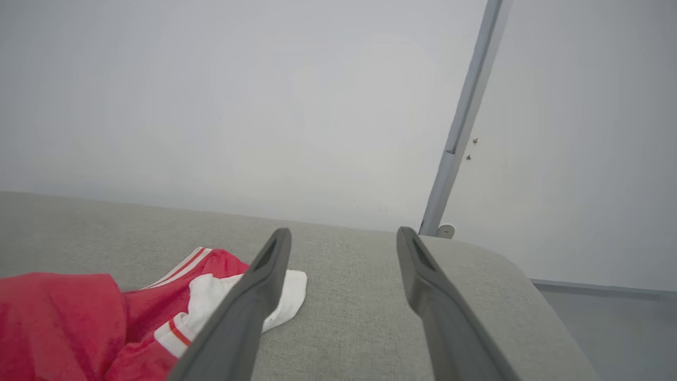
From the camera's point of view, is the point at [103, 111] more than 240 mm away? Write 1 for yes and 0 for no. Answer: 1
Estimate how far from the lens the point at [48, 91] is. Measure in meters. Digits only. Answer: 0.472
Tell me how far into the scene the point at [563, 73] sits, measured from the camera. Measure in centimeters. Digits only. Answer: 51.4
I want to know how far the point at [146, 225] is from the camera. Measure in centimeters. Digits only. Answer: 38.6
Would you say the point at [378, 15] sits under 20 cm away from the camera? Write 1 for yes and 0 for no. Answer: 0
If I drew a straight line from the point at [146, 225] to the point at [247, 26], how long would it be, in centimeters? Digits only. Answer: 36.1
